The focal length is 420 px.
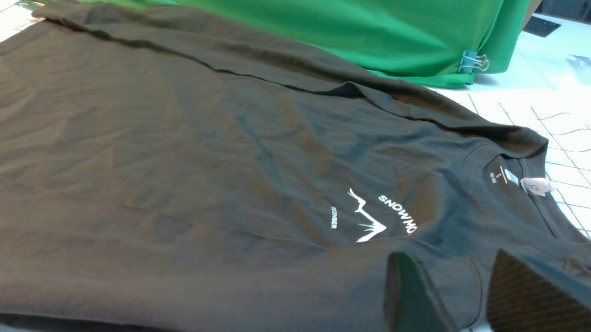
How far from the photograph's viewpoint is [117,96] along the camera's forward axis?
0.47 m

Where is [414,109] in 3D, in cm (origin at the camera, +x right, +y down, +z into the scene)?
(13.9, -8.1, 53.0)

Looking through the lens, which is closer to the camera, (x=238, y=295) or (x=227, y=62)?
(x=238, y=295)

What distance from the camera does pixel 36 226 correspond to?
299mm

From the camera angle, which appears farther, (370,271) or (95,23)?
(95,23)

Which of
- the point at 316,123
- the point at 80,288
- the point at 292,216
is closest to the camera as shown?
the point at 80,288

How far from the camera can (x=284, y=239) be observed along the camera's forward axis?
1.063 feet

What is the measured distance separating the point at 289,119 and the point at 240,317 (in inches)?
10.69

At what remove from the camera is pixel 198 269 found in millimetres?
287

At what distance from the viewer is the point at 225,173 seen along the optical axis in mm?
379

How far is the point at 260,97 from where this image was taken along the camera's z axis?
519mm

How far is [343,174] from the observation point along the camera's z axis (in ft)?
1.32

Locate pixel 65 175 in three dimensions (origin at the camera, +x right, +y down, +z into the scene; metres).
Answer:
(-0.197, 0.002, 0.348)

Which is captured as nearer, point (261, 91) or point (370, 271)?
point (370, 271)

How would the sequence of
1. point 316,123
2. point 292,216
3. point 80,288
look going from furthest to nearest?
point 316,123
point 292,216
point 80,288

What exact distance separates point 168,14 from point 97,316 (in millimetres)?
492

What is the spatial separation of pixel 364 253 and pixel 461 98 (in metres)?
0.36

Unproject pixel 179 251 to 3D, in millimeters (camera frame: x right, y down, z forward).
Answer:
(-88, 55, 298)

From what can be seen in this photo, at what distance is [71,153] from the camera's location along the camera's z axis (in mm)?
373

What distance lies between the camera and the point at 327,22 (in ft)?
2.02

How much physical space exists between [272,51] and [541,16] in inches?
34.65

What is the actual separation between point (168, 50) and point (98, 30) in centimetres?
10.6

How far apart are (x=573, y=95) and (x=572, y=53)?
26.4 centimetres
